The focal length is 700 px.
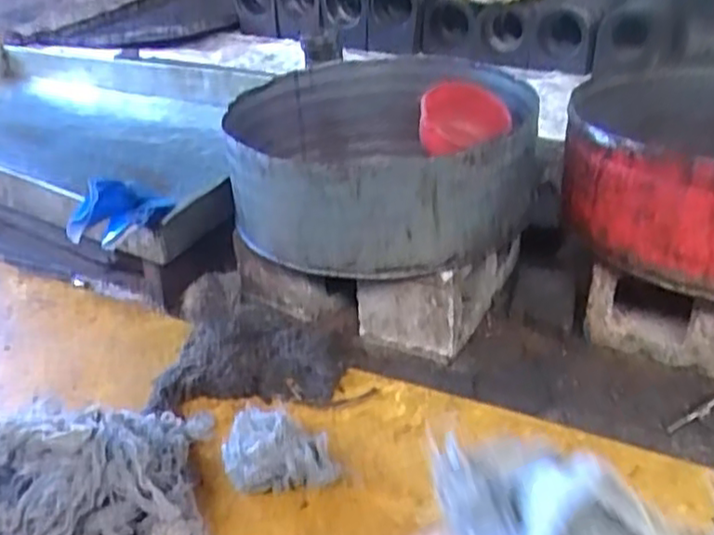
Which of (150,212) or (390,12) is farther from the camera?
(390,12)

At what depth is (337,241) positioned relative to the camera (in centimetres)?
115.4

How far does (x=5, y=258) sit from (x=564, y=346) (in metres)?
1.246

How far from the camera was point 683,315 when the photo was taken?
3.949ft

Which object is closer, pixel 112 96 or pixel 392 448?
pixel 392 448

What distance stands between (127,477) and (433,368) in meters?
0.526

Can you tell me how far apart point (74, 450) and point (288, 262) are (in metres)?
0.462

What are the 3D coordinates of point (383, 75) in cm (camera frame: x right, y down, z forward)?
(5.5, -39.9, 145.0)

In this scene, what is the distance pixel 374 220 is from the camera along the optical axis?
1072 millimetres

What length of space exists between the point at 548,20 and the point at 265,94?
1.517m

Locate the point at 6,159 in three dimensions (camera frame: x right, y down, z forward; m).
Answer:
(-1.045, -0.323, 2.087)

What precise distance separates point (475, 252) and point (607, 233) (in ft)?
0.673

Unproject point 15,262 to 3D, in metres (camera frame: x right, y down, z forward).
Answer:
(-0.764, -0.011, 1.562)

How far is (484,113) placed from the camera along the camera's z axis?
4.430 ft

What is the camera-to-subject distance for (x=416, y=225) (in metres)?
1.075

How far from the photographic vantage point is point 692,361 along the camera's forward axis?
1138mm

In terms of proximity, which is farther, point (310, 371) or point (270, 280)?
point (270, 280)

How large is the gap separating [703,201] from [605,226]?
160mm

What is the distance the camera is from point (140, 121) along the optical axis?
200.3 cm

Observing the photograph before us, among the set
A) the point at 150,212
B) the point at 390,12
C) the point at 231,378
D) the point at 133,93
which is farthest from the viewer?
the point at 390,12

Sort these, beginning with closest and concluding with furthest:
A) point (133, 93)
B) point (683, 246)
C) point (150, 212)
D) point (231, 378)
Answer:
point (683, 246), point (231, 378), point (150, 212), point (133, 93)

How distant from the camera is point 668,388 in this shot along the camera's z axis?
1.092m

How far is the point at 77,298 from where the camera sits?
4.727 feet
